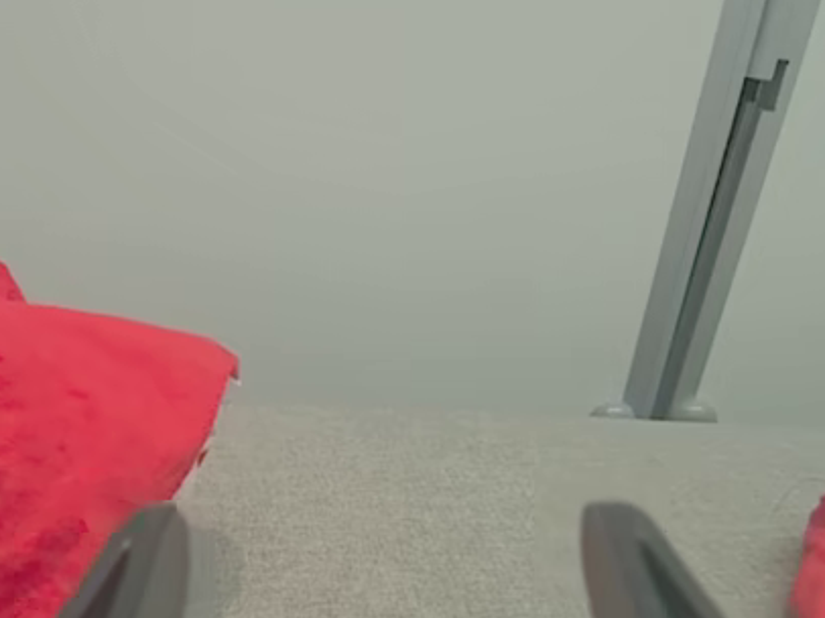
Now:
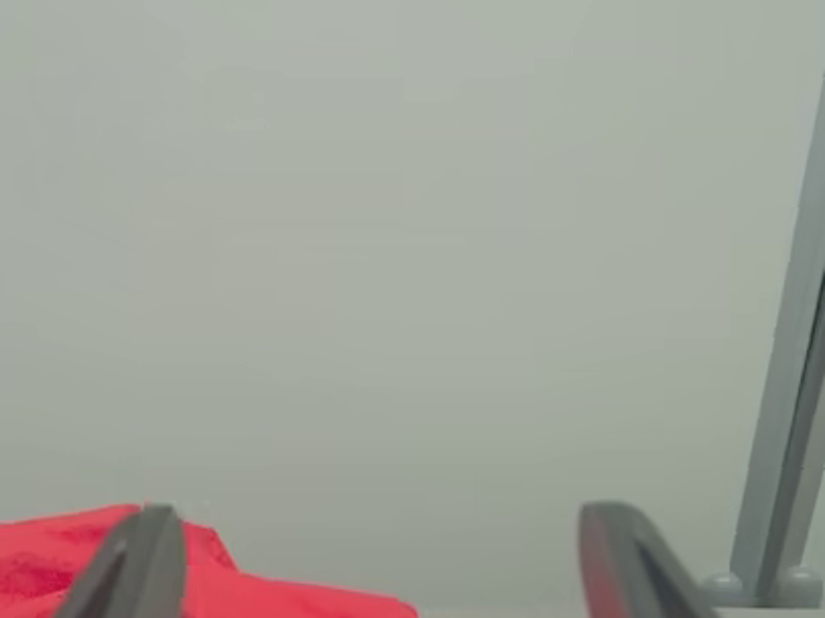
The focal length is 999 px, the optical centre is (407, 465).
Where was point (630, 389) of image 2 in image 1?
[531, 193]
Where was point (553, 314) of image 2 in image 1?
[451, 101]
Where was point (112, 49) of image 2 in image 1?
out of view
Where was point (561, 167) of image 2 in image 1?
out of view
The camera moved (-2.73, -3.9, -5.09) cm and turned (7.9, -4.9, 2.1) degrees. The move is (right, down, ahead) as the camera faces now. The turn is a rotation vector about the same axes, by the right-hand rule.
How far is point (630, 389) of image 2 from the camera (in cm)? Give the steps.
Match in image 1: (531, 193)
Lens distortion: small
Without the rotation = (531, 193) rotated by (-7.9, 4.9, -2.1) degrees = (607, 328)
Shift in y = 328 - 389 = -61 px
Pixels from centre = 328 - 465 = -137 px
Depth = (focal length * move down - pixels from centre * move ahead) / shift = (999 * (-3.9) - (-137) * (-5.09)) / (-61) = (-3896.1 - 697.33) / (-61) = -4593.43 / (-61) = 75.3 cm
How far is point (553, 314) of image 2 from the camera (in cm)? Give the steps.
Match in image 1: (451, 101)
Lens distortion: small
Without the rotation = (451, 101) rotated by (-7.9, 4.9, -2.1) degrees = (523, 246)
Shift in y = 246 - 314 = -68 px
Pixels from centre = 246 - 465 = -219 px
Depth = (focal length * move down - pixels from centre * move ahead) / shift = (999 * (-3.9) - (-219) * (-5.09)) / (-68) = (-3896.1 - 1114.71) / (-68) = -5010.81 / (-68) = 73.7 cm
